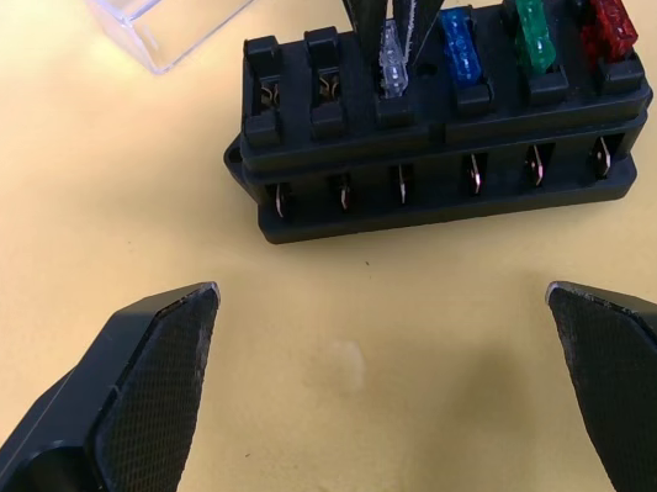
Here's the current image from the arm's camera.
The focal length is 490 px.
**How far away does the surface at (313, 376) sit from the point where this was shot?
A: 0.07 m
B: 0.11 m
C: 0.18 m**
B

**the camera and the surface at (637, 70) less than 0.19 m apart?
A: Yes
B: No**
A

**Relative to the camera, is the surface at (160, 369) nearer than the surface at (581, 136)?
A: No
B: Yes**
B

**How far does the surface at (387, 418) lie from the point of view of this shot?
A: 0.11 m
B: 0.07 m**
A

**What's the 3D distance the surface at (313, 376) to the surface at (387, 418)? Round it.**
0.02 m

